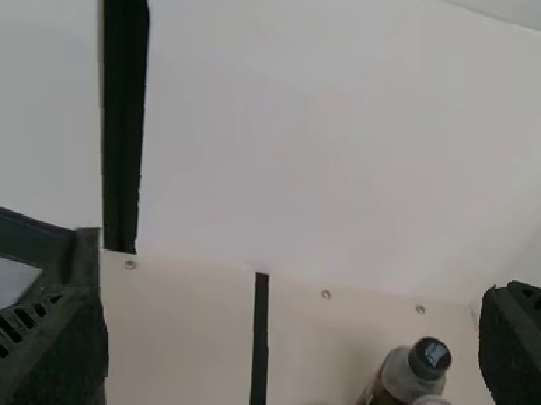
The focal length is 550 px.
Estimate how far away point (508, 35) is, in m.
0.502
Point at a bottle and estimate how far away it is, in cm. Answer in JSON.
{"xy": [411, 373], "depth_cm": 53.6}
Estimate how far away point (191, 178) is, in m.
0.617
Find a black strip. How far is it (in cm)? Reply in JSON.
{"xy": [118, 86], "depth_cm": 52.3}
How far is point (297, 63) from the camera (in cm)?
51.6
